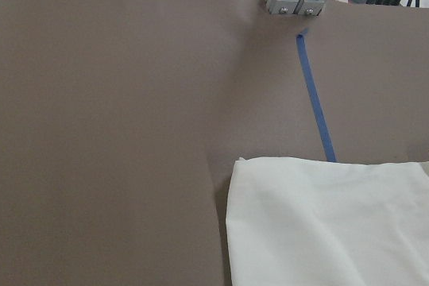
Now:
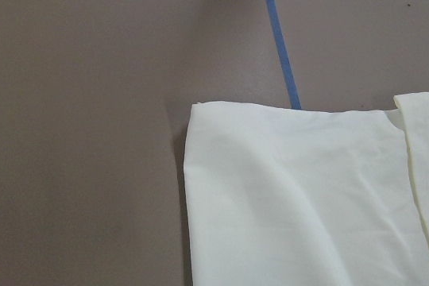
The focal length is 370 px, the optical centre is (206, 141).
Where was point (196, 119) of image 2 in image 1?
[238, 175]
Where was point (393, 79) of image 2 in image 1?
[425, 130]
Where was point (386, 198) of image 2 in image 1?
[424, 253]
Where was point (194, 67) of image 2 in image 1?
[232, 120]
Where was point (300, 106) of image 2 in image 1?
[335, 158]
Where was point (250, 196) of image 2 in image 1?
[291, 252]
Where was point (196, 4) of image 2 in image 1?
[233, 58]
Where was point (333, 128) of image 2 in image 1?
[369, 180]
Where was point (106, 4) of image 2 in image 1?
[149, 60]
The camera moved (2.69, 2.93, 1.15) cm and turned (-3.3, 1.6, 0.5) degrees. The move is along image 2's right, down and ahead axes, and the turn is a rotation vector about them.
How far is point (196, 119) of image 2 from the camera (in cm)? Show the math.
Same point in image 1: (238, 175)
Lens distortion: small
Without the rotation = (238, 175) rotated by (3.3, -1.6, -0.5) degrees = (228, 153)
Shift in y = 153 - 119 = 34 px
Pixels from centre = 153 - 141 = 12 px
Depth = (focal length * move down - pixels from centre * move ahead) / shift = (370 * 2.93 - 12 * 1.15) / 34 = (1084.1 - 13.8) / 34 = 1070.3 / 34 = 31.5 cm
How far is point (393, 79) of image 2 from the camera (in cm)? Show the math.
Same point in image 1: (425, 130)
Lens distortion: small
Without the rotation = (425, 130) rotated by (3.3, -1.6, -0.5) degrees = (412, 107)
Shift in y = 107 - 79 = 28 px
Pixels from centre = 107 - 141 = -34 px
Depth = (focal length * move down - pixels from centre * move ahead) / shift = (370 * 2.93 - (-34) * 1.15) / 28 = (1084.1 - (-39.1)) / 28 = 1123.2 / 28 = 40.1 cm
